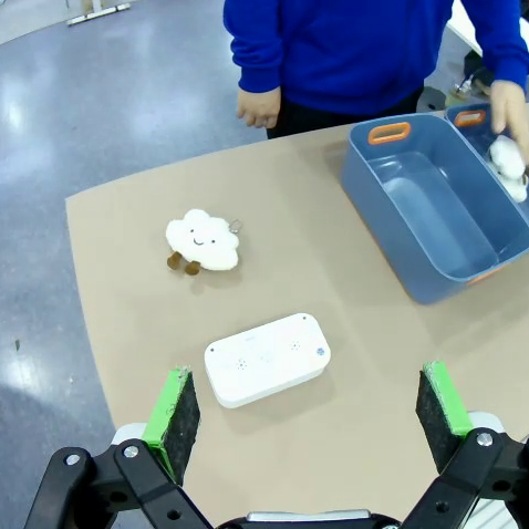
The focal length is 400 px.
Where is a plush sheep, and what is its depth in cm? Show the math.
Position in the image: (201, 240)
Edges: (169, 243), (238, 240)
Span in pixels = √((238 − 169)² + (243 − 240)²) = 69 px
Real span ≈ 9.2 cm
Distance = focal length × real span ÷ span in pixels = 400 × 9.2 ÷ 69 = 53.3 cm
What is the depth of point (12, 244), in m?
1.344
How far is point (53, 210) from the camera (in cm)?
145.2
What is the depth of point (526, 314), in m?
0.574
